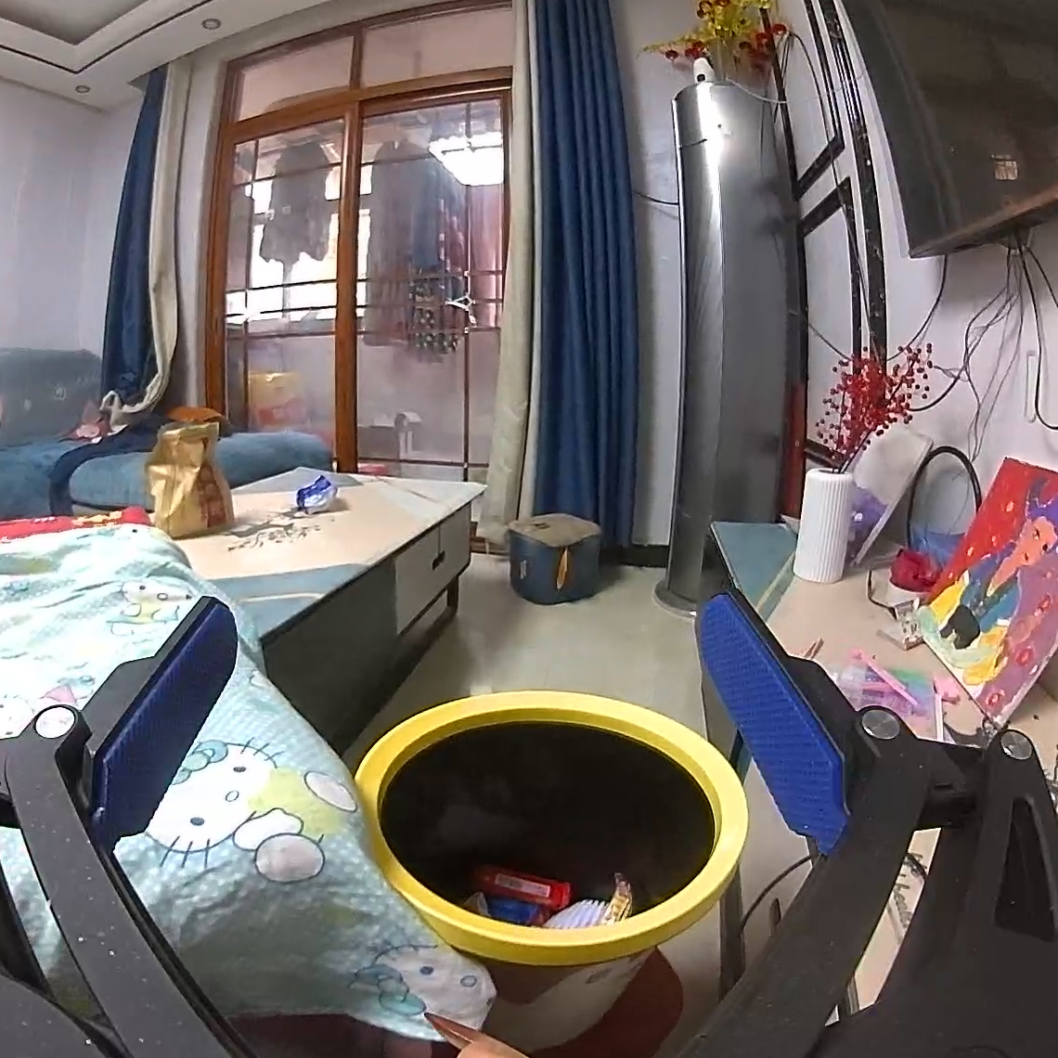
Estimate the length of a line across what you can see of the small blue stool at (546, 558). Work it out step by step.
True size: about 32.1 cm
Edges: (508, 561), (601, 556)
Apparent size = sqrt((601 - 508)^2 + (561 - 556)^2) = 93 px
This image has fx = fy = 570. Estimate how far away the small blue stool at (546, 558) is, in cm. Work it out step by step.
Depth = focal length * true size / apparent size = 570 * 32.1 / 93 = 196.7 cm
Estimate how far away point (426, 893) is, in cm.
24.1
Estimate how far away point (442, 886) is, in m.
0.401
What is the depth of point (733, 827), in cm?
27.6
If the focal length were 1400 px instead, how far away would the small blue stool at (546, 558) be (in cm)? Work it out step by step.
Depth = focal length * true size / apparent size = 1400 * 32.1 / 93 = 483.2 cm
